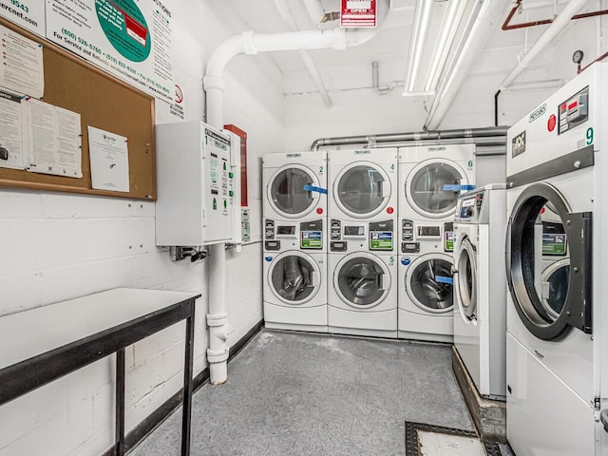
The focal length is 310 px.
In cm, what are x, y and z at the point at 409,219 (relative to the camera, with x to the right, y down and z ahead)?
(103, -8, 302)

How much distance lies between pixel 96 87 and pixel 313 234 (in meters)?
2.21

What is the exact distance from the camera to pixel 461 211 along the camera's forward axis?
227cm

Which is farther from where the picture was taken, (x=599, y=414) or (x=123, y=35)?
(x=123, y=35)

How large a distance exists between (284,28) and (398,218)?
7.42 feet

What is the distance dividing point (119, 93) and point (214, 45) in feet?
3.97

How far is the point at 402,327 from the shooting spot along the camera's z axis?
10.1 ft

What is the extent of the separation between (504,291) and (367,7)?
1853mm

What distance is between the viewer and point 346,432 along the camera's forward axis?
1771mm

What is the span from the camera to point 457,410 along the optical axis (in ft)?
6.43

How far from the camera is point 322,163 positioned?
3.16 meters

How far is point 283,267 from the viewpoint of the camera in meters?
3.40

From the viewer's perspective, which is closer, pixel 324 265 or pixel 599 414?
pixel 599 414

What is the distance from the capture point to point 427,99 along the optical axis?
3598mm

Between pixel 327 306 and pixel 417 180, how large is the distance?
156 cm

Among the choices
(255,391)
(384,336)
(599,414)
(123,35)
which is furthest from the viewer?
(384,336)

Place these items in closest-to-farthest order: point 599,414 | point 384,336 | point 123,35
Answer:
point 599,414
point 123,35
point 384,336

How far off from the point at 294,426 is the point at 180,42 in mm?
2477

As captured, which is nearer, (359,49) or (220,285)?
(220,285)

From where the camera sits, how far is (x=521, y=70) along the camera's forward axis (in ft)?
9.49

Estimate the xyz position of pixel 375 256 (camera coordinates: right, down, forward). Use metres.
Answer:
(0.72, 0.29, 3.11)

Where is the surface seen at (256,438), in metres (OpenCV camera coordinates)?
(-0.26, 1.16, 1.72)

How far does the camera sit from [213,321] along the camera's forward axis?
2299 mm
